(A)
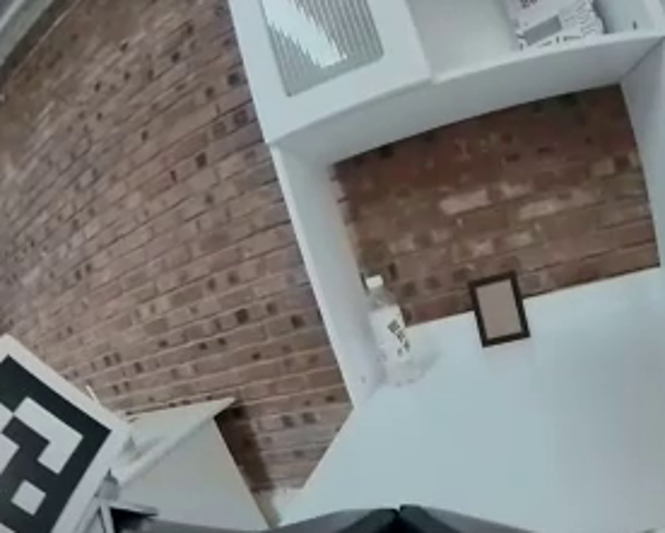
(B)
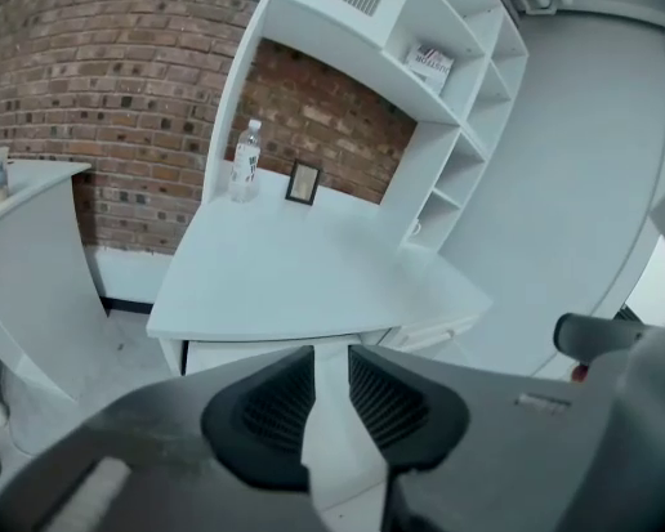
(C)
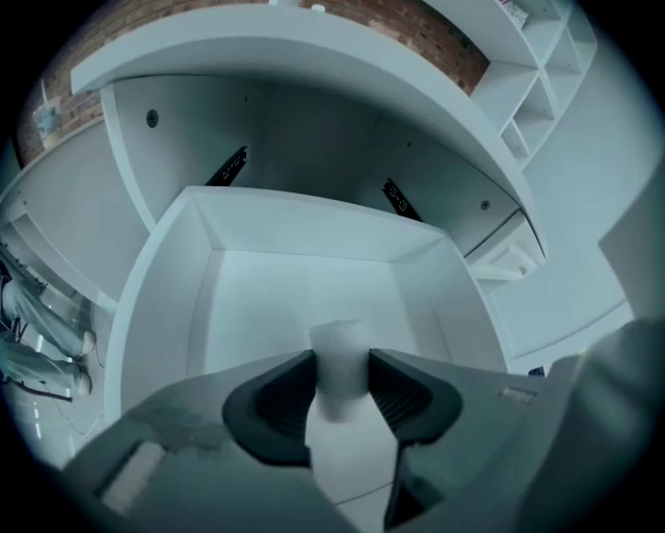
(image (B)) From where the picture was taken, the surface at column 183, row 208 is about 636 mm away.
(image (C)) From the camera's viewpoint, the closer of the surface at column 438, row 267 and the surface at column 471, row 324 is the surface at column 471, row 324.
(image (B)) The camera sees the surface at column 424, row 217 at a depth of 951 mm.
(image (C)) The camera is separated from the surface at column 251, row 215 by 138 mm.
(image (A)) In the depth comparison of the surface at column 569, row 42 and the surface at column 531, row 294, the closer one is the surface at column 569, row 42.
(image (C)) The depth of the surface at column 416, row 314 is 207 mm.
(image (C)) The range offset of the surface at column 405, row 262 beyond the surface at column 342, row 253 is 44 mm.
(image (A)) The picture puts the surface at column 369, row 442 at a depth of 509 mm.
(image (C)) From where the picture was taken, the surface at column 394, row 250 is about 220 mm away.
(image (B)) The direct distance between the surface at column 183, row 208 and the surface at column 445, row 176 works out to 1208 mm.
